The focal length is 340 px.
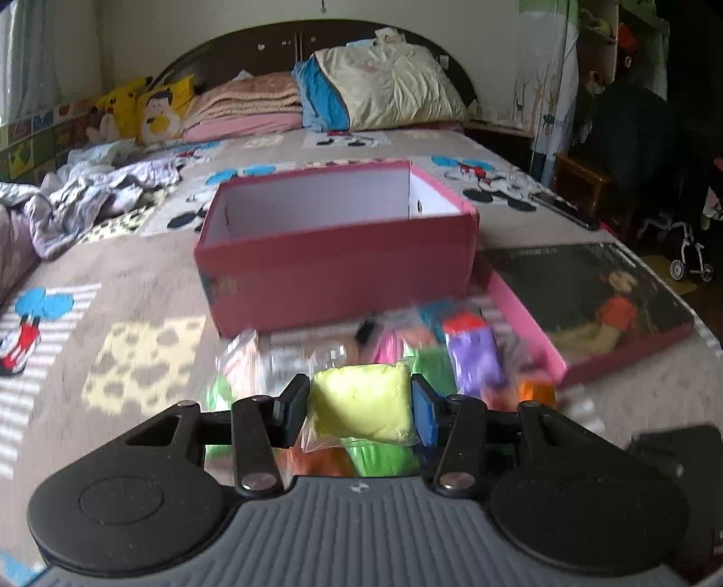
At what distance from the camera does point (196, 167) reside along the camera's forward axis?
0.890 m

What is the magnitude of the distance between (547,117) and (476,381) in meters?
1.846

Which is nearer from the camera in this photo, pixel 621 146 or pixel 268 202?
pixel 268 202

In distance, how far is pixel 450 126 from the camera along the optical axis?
4.144ft

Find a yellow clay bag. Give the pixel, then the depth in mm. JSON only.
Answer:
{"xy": [363, 400], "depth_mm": 136}

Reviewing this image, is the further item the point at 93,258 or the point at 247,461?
the point at 93,258

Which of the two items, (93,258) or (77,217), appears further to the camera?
(77,217)

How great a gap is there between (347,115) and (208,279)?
1.070 metres

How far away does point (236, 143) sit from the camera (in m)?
1.092

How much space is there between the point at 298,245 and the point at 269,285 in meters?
0.048

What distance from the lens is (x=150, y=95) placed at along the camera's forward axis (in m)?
1.290

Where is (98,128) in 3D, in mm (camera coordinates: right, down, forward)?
(-1363, -904, 1197)

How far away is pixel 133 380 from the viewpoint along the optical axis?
28.5 centimetres

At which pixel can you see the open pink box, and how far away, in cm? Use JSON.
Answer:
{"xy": [337, 264], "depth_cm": 30.8}

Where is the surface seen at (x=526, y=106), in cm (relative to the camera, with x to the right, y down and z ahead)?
(96.3, -111.5, 153.2)

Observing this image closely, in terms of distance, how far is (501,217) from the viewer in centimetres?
55.7

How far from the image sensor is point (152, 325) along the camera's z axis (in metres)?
0.350

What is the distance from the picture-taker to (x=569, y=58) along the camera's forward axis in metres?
1.152

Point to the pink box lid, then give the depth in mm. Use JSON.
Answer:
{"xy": [583, 311], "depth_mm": 306}

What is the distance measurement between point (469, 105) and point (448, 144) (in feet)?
3.272
